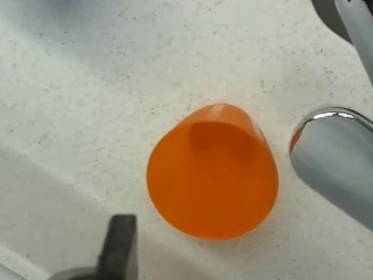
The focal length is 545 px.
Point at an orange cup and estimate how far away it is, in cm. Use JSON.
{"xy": [213, 180], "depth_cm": 37.6}
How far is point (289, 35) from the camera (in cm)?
36.0
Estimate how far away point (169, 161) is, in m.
0.343
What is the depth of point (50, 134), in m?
0.416
